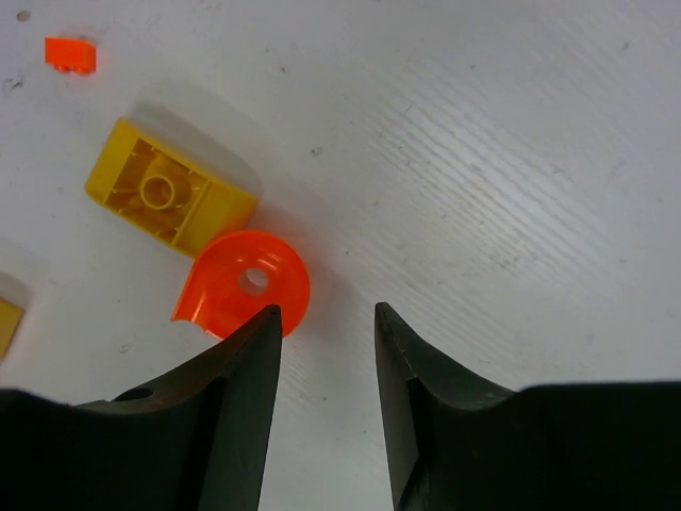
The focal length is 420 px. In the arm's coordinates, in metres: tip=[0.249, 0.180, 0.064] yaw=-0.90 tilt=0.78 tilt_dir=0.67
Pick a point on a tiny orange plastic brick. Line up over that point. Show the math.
Tiny orange plastic brick: at (67, 55)
Where the gripper would land: (331, 295)
Gap right in the picture: about -0.102 m
Gap up in the picture: about 0.099 m
Picture right, in the arm's axes = (cos(yaw), sin(yaw)) = (cos(-0.90), sin(-0.90)) = (0.622, -0.783)
Picture up, in the arm's axes = (-sin(yaw), cos(yaw)) = (0.783, 0.622)
Move = gap right * picture right + gap up * picture up = -0.102 * (0.622, -0.783) + 0.099 * (0.783, 0.622) = (0.014, 0.141) m
Goal = tip + move = (0.249, 0.180) + (0.014, 0.141) = (0.263, 0.321) m
Distance to move = sqrt(0.014^2 + 0.141^2) = 0.142 m
Lined up already (within 0.02 m)? 0.142 >= 0.02, so no
